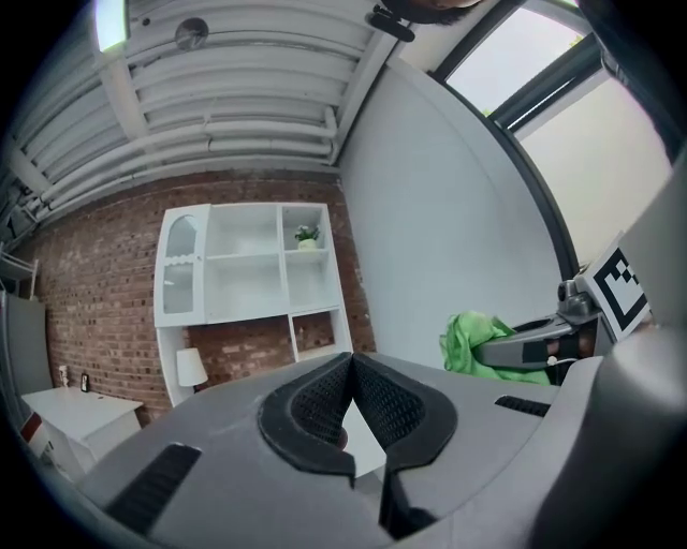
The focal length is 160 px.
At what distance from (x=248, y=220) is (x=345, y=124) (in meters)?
1.131

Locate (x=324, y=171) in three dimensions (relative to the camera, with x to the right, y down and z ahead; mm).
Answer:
(-212, -1038, 1474)

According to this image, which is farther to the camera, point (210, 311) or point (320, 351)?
point (320, 351)

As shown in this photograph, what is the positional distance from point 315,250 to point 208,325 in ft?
2.751

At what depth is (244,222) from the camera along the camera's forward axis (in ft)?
3.065

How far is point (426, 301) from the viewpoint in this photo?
772 mm

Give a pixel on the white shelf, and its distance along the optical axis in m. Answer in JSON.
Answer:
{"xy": [252, 272], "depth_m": 0.954}

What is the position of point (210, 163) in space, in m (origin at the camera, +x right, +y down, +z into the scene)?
(-1.145, -0.936, 0.977)

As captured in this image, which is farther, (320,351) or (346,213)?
(346,213)

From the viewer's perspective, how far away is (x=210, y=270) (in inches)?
28.13

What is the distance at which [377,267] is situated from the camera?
112.4 centimetres

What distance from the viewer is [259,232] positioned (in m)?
1.022

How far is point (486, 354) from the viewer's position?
128 millimetres

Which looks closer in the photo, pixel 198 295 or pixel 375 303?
pixel 198 295

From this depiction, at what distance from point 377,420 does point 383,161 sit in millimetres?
1221

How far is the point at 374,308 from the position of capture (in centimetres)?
119.3

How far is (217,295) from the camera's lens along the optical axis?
2.553ft

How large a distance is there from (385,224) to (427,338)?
2.370 feet
